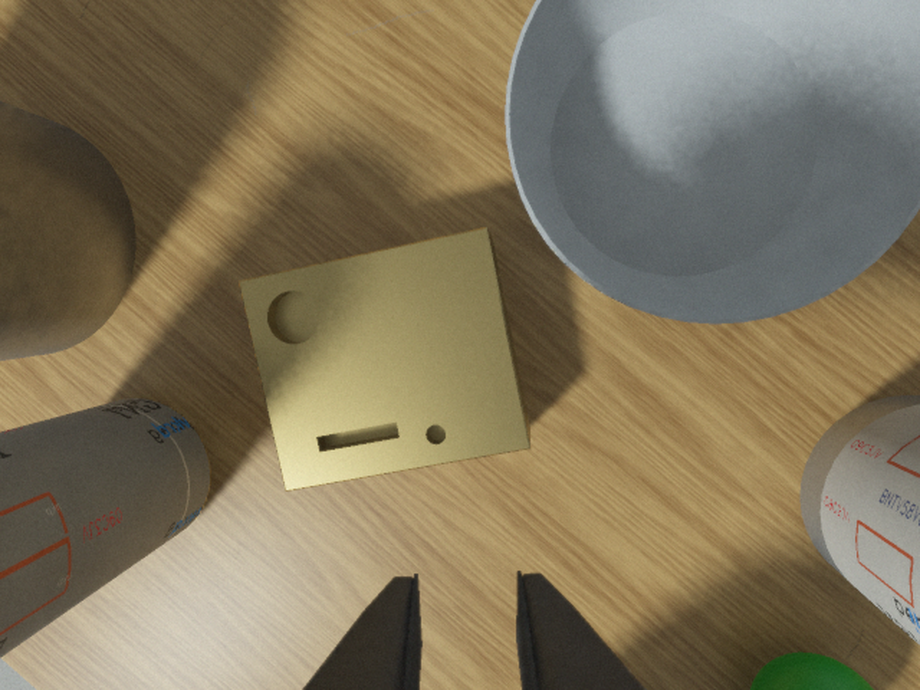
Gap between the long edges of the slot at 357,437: 0.2 in
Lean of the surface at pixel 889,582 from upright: 0°
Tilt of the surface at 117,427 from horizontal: 90°
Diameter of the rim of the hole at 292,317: 0.6 in
